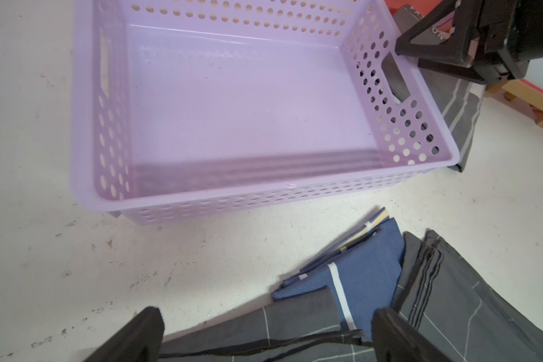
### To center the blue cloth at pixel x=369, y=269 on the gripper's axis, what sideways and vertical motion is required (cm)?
Right 11 centimeters, then down 9 centimeters.

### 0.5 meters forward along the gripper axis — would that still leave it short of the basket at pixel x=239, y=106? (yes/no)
No.

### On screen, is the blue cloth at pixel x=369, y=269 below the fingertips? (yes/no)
No.

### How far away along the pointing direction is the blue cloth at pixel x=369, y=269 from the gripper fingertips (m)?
0.12 meters.

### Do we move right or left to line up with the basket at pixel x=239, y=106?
Left.

